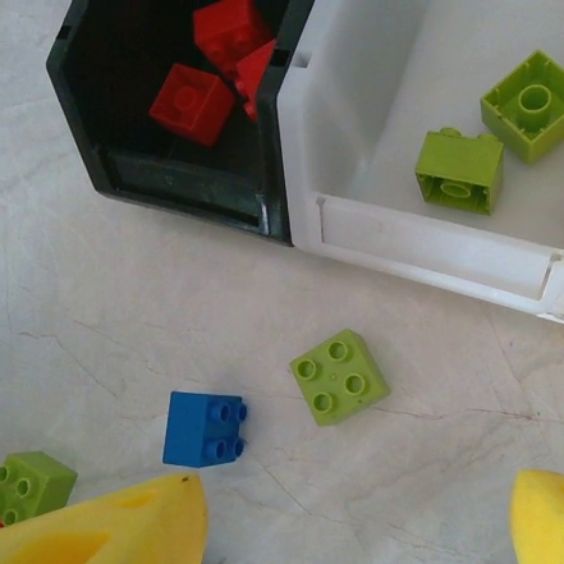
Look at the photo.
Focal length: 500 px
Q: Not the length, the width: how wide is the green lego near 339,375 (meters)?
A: The green lego near 339,375: about 0.034 m.
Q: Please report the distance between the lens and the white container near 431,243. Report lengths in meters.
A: Around 0.192 m.
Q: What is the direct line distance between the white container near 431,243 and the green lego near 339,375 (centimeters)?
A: Looks like 6.8 cm.
